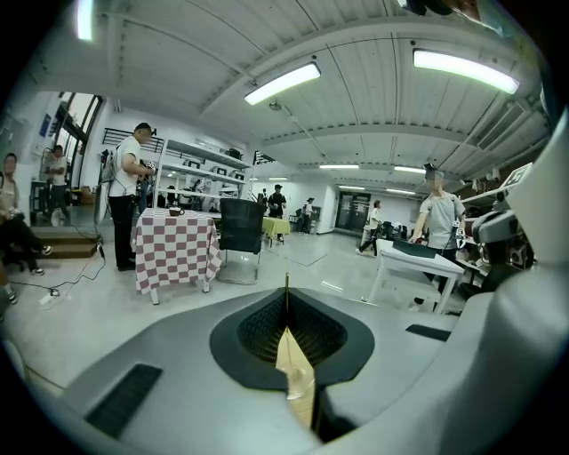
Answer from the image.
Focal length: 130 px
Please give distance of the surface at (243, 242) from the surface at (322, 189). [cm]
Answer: 482.8 centimetres
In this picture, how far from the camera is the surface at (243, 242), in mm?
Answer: 1511 millimetres
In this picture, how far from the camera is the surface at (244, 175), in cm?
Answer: 320.3 centimetres
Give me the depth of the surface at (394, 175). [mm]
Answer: 4087 millimetres
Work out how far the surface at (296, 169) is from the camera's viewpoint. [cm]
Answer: 528.2 centimetres
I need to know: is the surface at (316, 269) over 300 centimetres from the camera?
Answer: no
